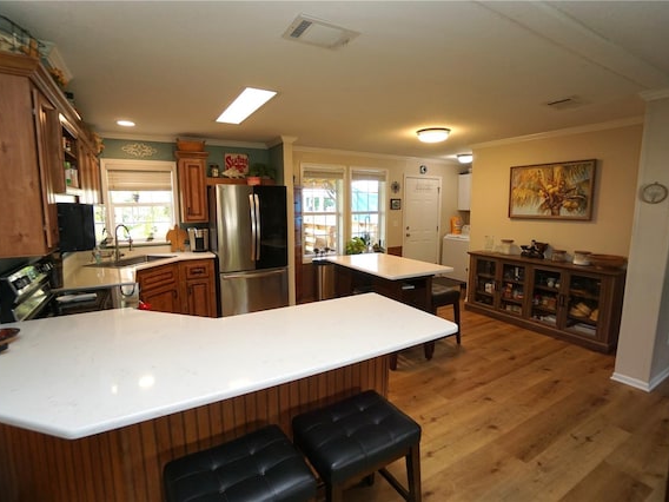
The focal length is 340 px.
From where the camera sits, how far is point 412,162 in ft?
20.4

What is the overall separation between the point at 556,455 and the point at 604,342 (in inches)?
77.5

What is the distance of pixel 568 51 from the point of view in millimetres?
1905

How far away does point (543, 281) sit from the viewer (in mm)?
4015

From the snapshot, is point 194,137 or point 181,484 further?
point 194,137

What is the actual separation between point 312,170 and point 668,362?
15.1ft

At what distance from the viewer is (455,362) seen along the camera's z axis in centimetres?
327

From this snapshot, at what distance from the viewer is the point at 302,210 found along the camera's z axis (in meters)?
5.32

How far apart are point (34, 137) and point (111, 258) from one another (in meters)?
3.00

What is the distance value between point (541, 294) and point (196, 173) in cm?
450

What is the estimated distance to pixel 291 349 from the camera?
1.41m

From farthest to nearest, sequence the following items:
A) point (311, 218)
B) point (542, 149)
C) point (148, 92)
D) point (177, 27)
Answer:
1. point (311, 218)
2. point (542, 149)
3. point (148, 92)
4. point (177, 27)

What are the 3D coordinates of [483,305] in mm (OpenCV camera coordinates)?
(2030, 745, 4636)

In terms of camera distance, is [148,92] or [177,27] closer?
[177,27]

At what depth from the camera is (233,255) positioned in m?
4.35

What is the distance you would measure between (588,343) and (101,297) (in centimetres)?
450

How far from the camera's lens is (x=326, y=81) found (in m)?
2.43

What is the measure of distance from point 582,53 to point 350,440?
2.37 m

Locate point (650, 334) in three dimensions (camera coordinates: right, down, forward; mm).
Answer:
(2520, 661, 2690)

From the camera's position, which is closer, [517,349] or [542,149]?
[517,349]

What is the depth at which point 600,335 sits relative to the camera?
3.45 metres

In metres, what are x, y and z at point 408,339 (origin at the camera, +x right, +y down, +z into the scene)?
(0.32, 0.39, 1.50)

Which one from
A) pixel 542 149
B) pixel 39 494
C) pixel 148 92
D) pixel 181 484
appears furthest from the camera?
pixel 542 149
